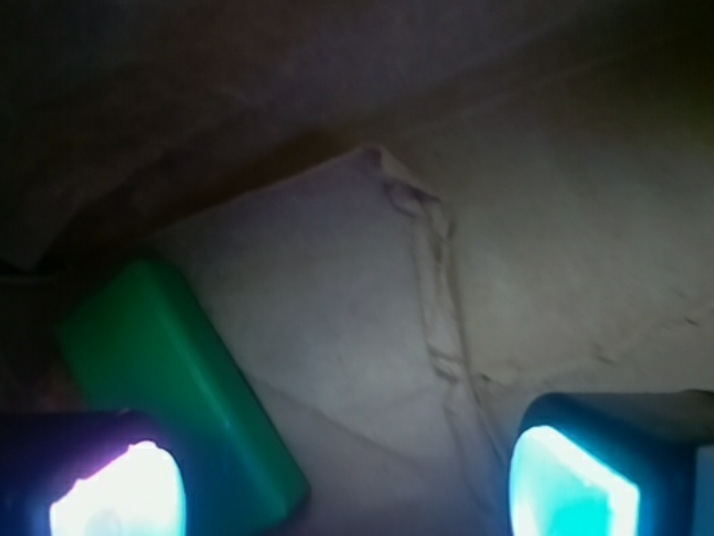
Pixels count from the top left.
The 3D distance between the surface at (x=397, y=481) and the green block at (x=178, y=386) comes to 6.0 cm.
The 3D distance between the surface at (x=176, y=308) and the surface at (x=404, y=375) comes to 6.2 cm.
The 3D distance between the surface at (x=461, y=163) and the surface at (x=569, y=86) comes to 3.4 cm.
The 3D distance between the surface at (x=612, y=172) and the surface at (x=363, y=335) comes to 7.4 cm.
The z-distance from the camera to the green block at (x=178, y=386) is 10.8 cm.
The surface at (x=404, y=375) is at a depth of 11.3 cm.
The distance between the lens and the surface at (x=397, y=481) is 11.0 cm.
